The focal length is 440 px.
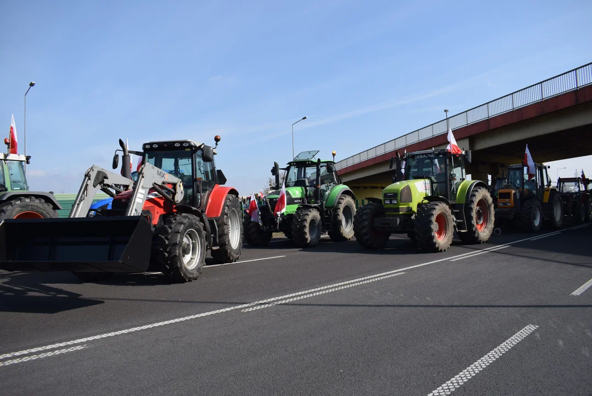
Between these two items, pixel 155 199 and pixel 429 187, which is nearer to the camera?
pixel 155 199

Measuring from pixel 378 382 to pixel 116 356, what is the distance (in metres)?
2.35

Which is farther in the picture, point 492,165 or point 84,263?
point 492,165

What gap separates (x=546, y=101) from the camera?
19656 mm

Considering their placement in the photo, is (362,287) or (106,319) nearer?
(106,319)

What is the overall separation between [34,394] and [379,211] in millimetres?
10223

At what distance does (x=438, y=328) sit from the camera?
480 cm

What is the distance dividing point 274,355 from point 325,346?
0.53 metres

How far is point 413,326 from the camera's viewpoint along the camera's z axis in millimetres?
4867

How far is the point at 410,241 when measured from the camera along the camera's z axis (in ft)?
47.5

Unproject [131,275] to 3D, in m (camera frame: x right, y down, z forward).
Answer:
(-3.16, 1.50, 8.50)

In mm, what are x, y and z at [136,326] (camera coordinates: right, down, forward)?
(-1786, 1438, 4953)

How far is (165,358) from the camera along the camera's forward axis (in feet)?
12.9

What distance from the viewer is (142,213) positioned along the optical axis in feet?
22.4

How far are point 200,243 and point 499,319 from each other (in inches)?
196

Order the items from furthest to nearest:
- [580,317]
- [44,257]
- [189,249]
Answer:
1. [189,249]
2. [44,257]
3. [580,317]

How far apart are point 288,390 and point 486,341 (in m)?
2.21

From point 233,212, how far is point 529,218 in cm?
1208

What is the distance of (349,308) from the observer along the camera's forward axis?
5672 millimetres

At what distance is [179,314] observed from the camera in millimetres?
5457

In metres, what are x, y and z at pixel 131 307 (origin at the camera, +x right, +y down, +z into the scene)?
(-2.18, 1.45, 5.84)

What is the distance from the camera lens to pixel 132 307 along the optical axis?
5.84 m

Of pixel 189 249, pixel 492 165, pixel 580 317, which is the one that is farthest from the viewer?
pixel 492 165
